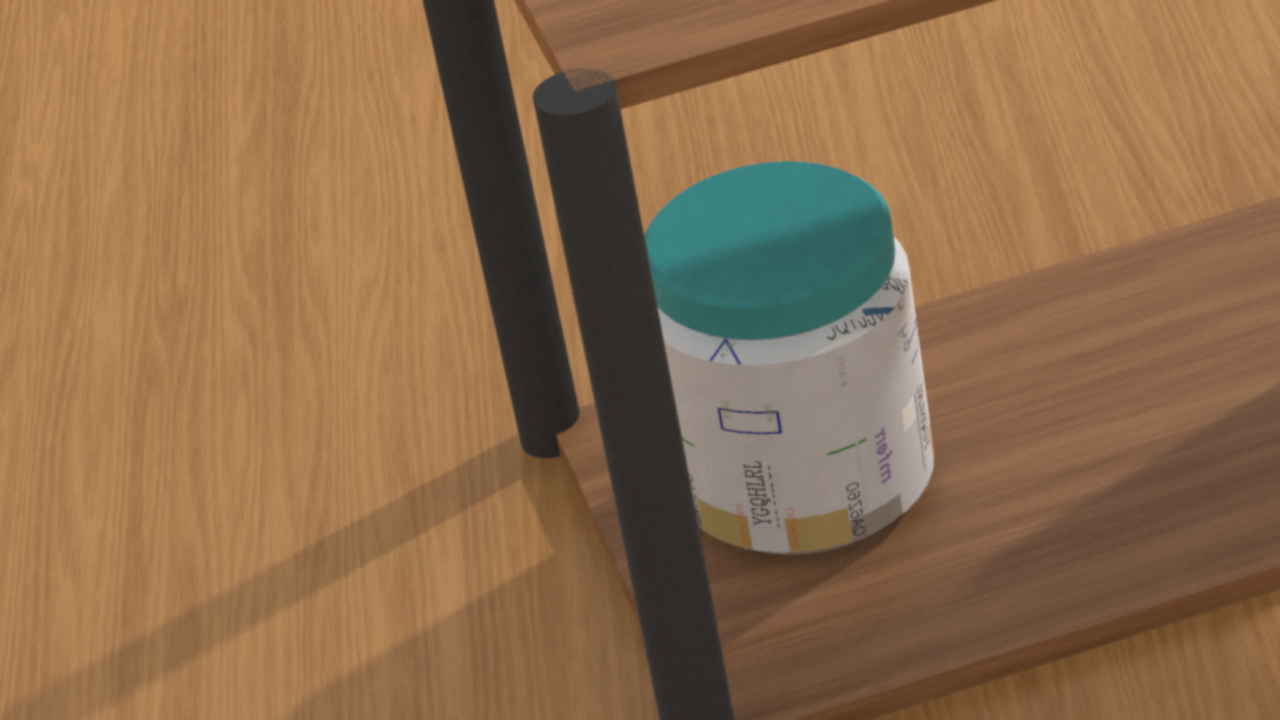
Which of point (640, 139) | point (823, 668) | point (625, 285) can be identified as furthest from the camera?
point (640, 139)

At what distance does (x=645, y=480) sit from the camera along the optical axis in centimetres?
92.0

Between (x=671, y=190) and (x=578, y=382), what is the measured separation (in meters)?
0.11

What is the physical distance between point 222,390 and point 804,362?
26.2 centimetres

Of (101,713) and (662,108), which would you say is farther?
(662,108)

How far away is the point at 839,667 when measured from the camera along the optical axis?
1.01m

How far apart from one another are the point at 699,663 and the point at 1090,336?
0.22 metres

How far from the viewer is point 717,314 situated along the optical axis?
100.1 centimetres

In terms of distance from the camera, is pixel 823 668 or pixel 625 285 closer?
pixel 625 285

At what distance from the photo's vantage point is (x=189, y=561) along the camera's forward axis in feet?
3.65

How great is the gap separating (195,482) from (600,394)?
0.903ft

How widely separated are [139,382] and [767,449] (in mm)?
272

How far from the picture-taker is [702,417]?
102.6 cm

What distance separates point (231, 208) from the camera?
4.185 feet

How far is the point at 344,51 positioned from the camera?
135.4cm

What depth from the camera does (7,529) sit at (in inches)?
44.87

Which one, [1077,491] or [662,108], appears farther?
[662,108]

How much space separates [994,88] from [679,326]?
28.4 centimetres

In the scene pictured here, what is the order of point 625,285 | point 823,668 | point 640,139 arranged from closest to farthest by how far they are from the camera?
point 625,285
point 823,668
point 640,139

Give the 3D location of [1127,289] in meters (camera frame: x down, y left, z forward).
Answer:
(-0.023, -0.159, 1.135)

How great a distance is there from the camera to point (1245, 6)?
50.36 inches

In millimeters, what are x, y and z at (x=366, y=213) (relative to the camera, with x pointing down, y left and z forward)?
(-53, 99, 1259)

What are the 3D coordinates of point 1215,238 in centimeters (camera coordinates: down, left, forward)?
(-4.0, -19.0, 115.0)
